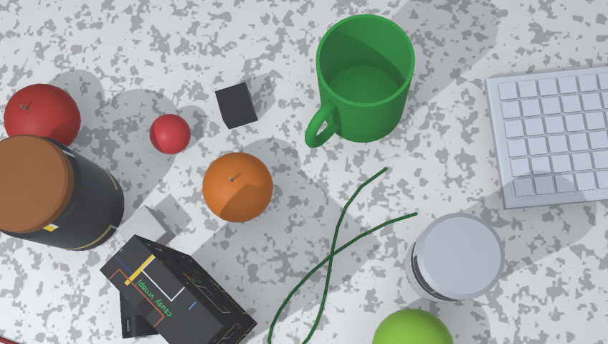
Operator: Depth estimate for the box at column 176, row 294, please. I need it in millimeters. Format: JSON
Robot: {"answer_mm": 448}
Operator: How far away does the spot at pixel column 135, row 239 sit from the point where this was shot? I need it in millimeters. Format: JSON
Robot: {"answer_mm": 459}
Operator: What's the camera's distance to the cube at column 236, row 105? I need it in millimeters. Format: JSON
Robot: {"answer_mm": 620}
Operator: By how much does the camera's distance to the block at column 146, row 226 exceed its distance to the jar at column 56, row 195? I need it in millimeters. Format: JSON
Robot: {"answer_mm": 88}
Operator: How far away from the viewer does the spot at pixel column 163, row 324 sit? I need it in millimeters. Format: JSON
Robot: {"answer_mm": 444}
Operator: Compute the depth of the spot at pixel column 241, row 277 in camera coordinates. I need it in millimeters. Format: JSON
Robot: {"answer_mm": 614}
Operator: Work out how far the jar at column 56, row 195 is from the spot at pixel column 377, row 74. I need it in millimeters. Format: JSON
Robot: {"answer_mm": 324}
